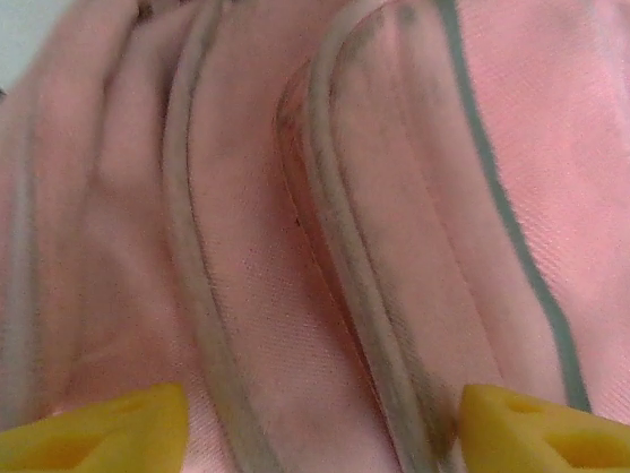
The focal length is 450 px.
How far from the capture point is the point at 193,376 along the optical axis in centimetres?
9.8

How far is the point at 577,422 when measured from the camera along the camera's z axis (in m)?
0.073

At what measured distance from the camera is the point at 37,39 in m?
0.144

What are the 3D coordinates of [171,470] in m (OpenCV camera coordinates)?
(-0.027, 0.044, 0.084)

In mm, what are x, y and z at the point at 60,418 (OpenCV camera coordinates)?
(-42, 30, 73)

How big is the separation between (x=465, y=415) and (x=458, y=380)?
1.5 cm

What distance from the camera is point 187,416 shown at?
0.093 m

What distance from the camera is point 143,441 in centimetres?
7.1

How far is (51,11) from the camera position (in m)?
0.145

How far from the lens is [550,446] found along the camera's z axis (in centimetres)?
6.7

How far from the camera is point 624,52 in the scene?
0.717 feet

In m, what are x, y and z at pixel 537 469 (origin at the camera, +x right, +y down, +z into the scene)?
(0.032, 0.033, 0.063)

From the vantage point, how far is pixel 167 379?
98mm
